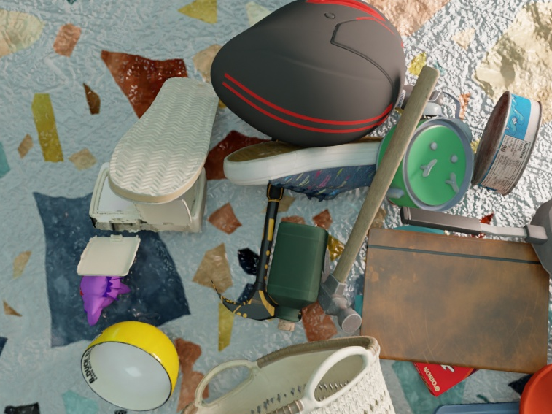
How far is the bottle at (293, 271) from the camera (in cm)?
83.8
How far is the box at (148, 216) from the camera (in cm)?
84.0
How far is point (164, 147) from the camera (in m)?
0.819
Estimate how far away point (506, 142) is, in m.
0.847
